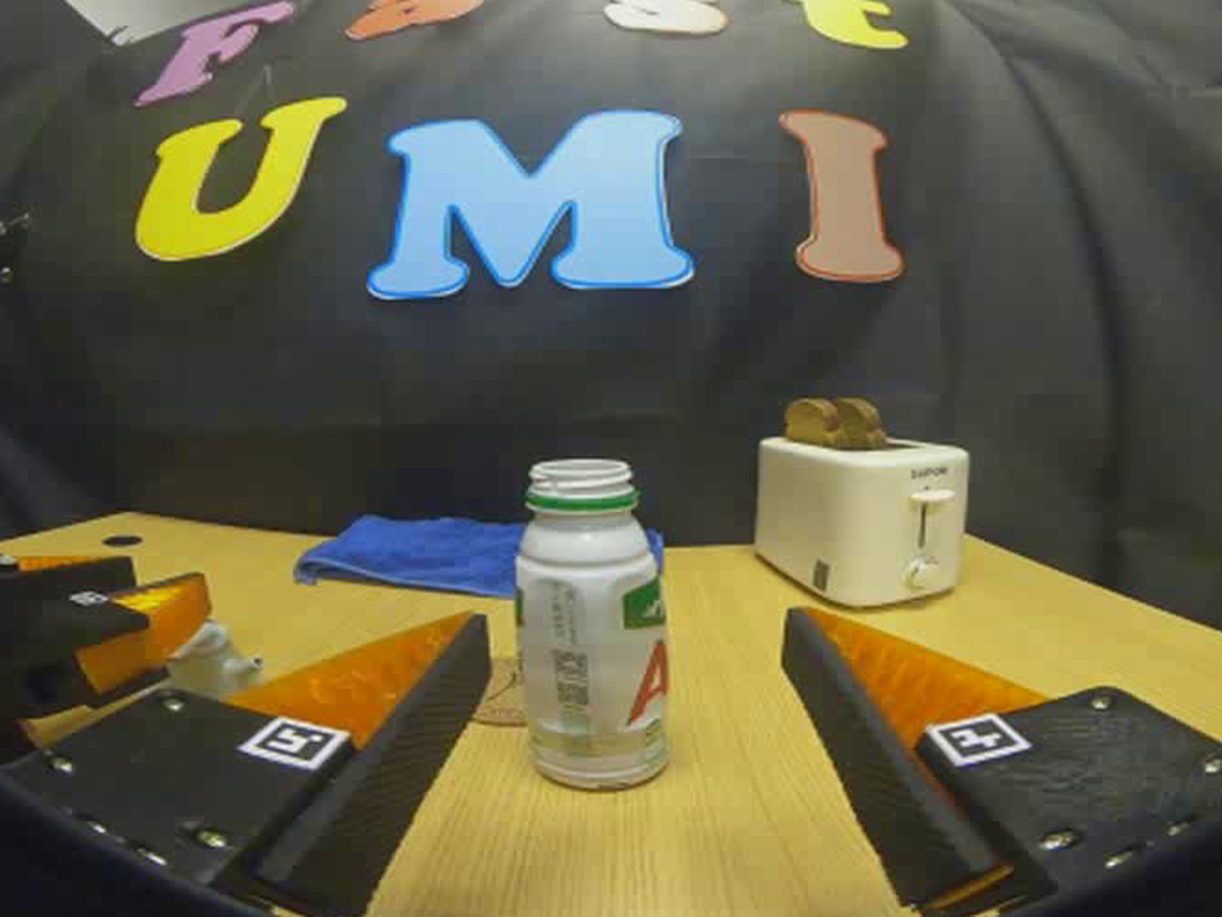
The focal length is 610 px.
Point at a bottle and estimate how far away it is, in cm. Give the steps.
Location: (595, 658)
Endpoints: (518, 630), (663, 618)
Apparent span = sqrt((663 - 518)^2 + (630 - 618)^2) = 145 px
Real span ≈ 5.1 cm
Depth = focal length * real span / apparent span = 610 * 5.1 / 145 = 21.5 cm
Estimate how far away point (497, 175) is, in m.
0.60
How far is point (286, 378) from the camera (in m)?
0.62
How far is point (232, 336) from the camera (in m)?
0.62
